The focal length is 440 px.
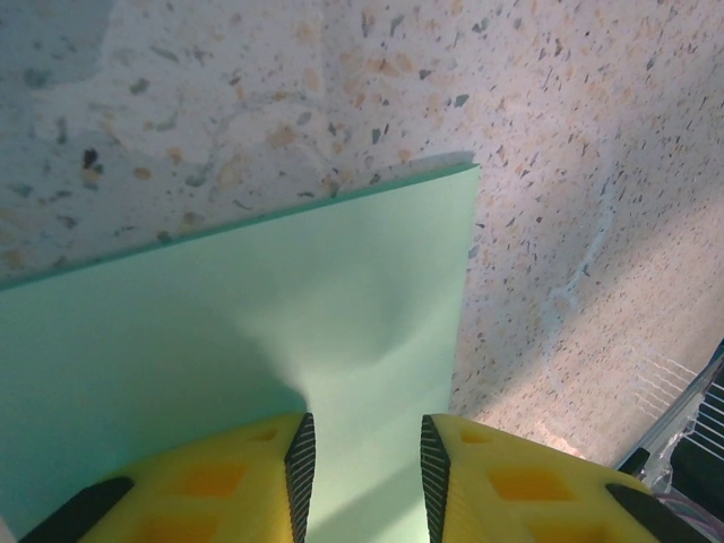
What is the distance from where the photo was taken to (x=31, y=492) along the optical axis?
0.07 metres

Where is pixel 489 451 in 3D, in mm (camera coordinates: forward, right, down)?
(70, 20, 29)

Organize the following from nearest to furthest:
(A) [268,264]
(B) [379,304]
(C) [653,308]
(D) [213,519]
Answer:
(D) [213,519]
(A) [268,264]
(B) [379,304]
(C) [653,308]

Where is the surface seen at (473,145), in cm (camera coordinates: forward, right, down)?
(9.4, 2.4, -2.7)

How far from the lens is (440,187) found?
0.09 meters

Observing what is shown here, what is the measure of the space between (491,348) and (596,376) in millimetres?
130

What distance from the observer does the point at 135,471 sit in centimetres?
6.5

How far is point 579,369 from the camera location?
20.9cm

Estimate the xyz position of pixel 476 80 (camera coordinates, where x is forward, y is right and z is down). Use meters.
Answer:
(0.086, 0.023, -0.037)

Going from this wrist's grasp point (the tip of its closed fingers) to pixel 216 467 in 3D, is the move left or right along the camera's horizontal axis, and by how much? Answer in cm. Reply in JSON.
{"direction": "left", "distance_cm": 2.3}

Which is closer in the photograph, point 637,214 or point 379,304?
point 379,304

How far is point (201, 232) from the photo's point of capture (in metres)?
0.07

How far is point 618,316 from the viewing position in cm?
21.0

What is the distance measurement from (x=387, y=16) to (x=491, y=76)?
3.0cm

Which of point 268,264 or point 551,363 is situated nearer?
point 268,264

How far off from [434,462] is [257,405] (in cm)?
3.6

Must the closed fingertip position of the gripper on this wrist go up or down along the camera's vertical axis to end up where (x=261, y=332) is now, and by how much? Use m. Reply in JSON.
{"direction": "up", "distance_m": 0.023}

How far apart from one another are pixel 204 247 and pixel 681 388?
1.764 feet

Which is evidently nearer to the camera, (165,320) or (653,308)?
(165,320)

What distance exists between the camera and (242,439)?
7.5cm

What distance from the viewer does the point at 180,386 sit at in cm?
7.5

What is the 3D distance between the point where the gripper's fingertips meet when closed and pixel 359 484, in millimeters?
48

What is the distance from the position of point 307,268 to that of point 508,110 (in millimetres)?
57

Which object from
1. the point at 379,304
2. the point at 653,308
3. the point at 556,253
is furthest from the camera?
the point at 653,308

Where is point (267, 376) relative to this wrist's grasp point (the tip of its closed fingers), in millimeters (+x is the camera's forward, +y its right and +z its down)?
(-6, -20, -13)

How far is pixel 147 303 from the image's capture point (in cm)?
6.5

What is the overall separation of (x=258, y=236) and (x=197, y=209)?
0.035 feet
